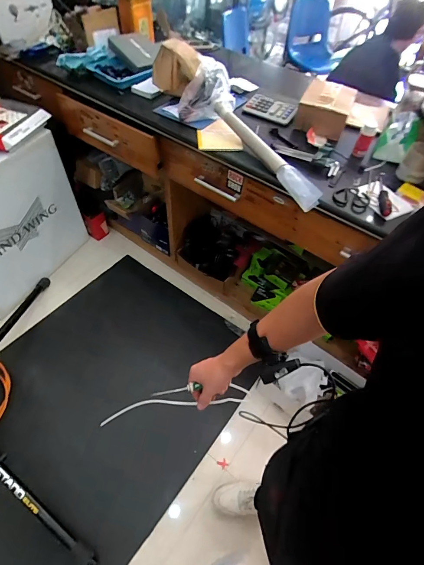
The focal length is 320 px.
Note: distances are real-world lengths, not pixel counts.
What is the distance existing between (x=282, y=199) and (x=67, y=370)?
1275mm

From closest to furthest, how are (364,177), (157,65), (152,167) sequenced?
(364,177)
(157,65)
(152,167)

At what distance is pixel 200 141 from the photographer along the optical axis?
103.9cm

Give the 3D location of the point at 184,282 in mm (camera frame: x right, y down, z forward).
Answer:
(-152, 1, 1785)

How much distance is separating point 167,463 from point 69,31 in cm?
194.4

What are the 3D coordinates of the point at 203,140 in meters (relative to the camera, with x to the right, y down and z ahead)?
(-0.026, -0.467, 1.050)

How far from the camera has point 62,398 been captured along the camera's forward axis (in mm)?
1476

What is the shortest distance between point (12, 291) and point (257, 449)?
1.373 metres

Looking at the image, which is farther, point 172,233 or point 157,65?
point 172,233

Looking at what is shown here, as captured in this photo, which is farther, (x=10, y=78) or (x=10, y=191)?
(x=10, y=78)

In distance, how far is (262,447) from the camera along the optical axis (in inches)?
51.26

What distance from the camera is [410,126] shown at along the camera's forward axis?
3.555ft

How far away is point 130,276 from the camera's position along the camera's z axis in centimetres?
174.7

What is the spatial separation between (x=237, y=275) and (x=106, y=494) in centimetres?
108.1

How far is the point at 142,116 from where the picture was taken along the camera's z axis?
1170mm

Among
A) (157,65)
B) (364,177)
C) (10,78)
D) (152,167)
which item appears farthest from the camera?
(10,78)

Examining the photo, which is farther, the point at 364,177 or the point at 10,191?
the point at 10,191

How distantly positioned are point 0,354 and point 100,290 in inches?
20.93

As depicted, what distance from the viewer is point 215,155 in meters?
1.062

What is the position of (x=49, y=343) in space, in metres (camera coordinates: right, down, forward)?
(-0.797, 0.299, 1.567)

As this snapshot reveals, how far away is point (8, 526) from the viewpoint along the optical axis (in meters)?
1.040

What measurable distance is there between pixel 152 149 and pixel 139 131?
0.261 feet

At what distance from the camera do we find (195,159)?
114.7 cm
